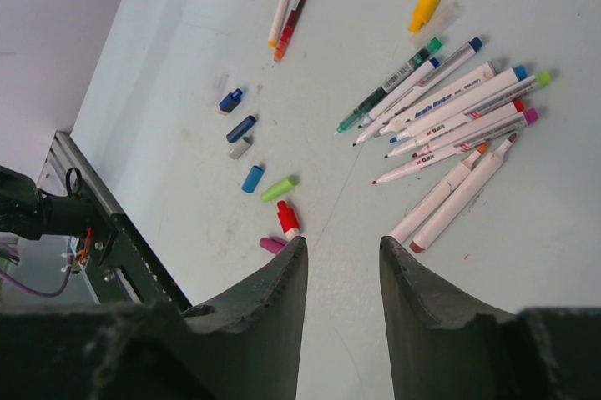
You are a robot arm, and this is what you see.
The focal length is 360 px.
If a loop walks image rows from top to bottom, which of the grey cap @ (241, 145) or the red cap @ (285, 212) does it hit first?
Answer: The grey cap.
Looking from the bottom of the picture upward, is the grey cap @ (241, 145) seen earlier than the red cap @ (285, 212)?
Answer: No.
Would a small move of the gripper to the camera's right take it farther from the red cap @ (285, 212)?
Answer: Yes.
